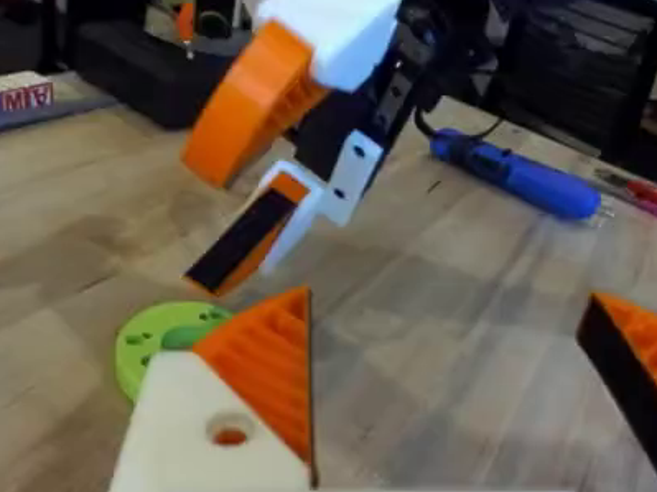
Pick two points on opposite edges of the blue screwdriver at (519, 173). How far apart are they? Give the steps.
Physical size ≈ 20.8 cm
Endpoints: (434, 132), (597, 211)
Size in the image = √((597 − 434)² + (211 − 132)²) = 181 px
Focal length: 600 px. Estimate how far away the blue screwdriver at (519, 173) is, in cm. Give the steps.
Distance = focal length × physical size ÷ size in the image = 600 × 20.8 ÷ 181 = 69.0 cm
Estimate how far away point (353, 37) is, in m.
0.22
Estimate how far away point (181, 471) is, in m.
0.10
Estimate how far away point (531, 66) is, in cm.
181.9
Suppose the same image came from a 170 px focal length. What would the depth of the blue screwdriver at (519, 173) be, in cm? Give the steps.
Distance = focal length × physical size ÷ size in the image = 170 × 20.8 ÷ 181 = 19.5 cm
